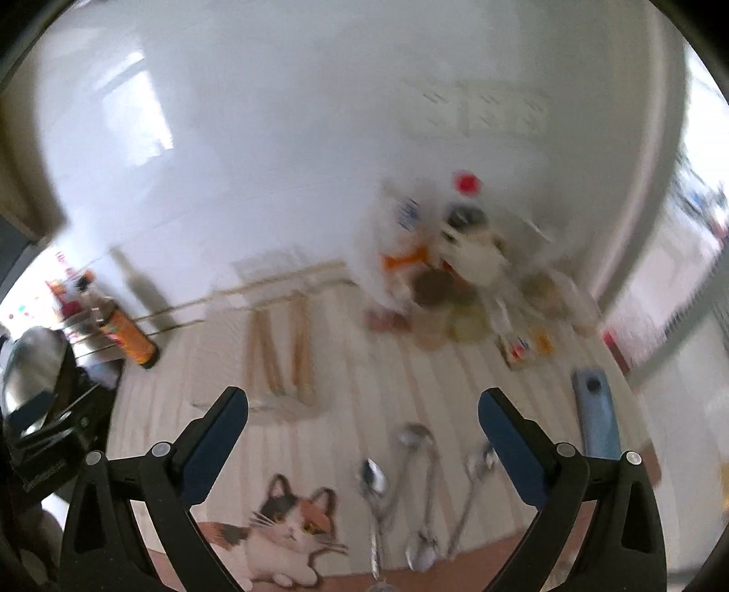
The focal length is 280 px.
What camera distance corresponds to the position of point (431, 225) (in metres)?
0.451

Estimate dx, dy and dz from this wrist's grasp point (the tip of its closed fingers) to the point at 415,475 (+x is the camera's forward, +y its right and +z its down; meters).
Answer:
(0.180, 0.063, 0.172)

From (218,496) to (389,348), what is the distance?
36.0cm

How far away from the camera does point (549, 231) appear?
366 millimetres

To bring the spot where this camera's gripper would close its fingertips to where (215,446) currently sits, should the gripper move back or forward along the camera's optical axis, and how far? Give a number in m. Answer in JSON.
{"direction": "back", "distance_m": 0.053}

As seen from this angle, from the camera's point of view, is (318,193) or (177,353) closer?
(318,193)

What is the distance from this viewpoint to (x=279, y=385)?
16.16 inches

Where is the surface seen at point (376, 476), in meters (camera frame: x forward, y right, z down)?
(0.313, 0.015, 0.211)

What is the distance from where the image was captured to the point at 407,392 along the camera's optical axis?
0.387 meters

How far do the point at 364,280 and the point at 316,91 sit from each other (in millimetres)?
294

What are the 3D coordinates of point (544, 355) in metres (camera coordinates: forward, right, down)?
(0.381, 0.288, 0.071)

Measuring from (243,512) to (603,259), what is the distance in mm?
791

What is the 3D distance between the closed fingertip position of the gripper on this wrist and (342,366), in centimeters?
30.3

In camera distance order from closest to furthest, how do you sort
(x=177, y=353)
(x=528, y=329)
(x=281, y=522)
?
(x=281, y=522), (x=528, y=329), (x=177, y=353)

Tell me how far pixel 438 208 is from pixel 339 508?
19.51 inches

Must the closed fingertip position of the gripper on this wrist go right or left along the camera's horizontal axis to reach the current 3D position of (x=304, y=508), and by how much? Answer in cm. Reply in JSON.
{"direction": "left", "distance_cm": 8.1}

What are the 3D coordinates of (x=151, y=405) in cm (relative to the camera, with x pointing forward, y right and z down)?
(41.2, -42.3, 18.8)

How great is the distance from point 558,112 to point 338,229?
1.574 ft

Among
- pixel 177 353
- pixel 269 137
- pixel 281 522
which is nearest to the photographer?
pixel 281 522

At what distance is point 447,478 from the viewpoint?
300mm

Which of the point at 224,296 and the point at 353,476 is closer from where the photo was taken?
the point at 353,476

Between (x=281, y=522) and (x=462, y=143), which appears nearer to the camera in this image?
(x=281, y=522)

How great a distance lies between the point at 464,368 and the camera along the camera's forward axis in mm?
399

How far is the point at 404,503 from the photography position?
0.941 ft

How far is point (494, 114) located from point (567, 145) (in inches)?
7.76

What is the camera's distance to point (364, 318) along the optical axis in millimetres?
481

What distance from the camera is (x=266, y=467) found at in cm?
33.3
